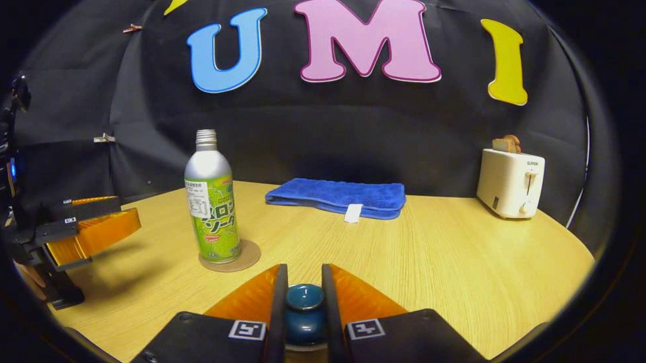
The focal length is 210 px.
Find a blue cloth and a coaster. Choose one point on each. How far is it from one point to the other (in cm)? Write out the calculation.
Blue cloth: pixel (318, 193), depth ≈ 58.4 cm
Coaster: pixel (250, 252), depth ≈ 30.5 cm
Difference in the image plane ≈ 14.7 cm
Depth difference = 58.4 − 30.5 = 27.9 cm
Straight-line distance = √(difference in the image plane² + depth difference²) = √(14.7² + 27.9²) = 31.5 cm
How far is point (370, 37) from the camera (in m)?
0.42
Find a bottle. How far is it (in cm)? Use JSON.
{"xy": [206, 168], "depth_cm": 23.0}
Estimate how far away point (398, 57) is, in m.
0.42
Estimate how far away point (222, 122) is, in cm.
67.0
